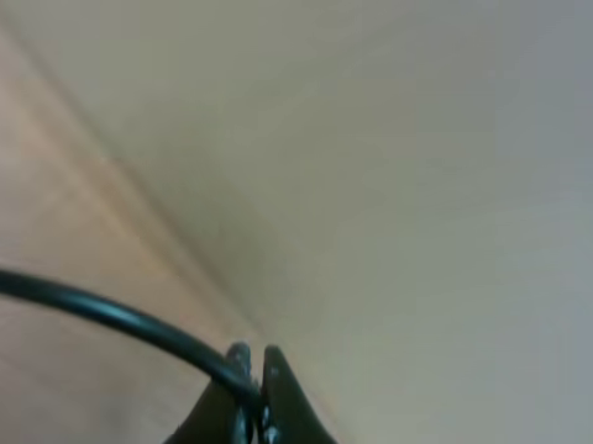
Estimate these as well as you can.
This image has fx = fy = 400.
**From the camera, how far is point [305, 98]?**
I'd say 177 mm.

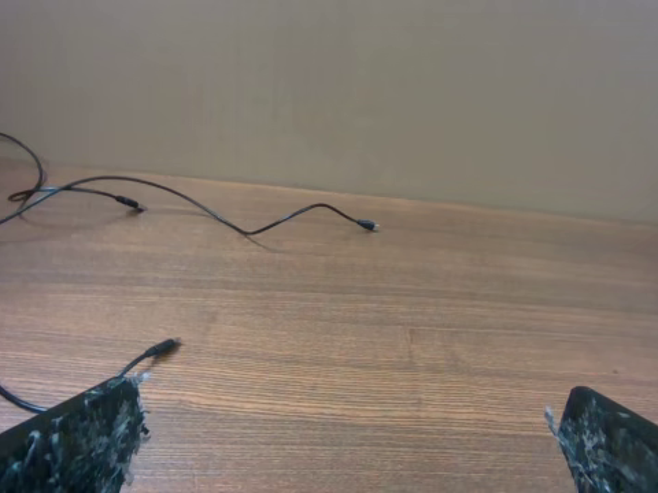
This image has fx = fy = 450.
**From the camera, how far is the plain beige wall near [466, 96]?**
I'd say 559 mm.

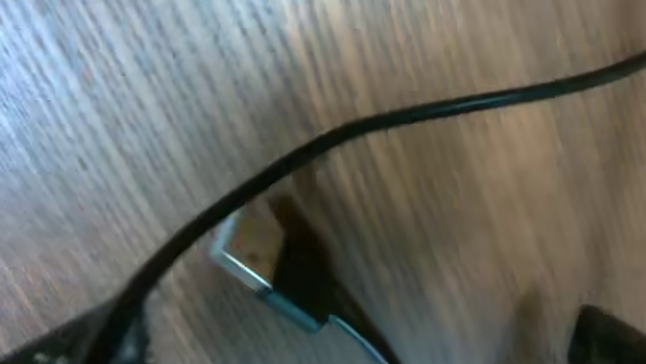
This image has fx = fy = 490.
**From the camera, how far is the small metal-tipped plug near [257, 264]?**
I'd say 97 mm.

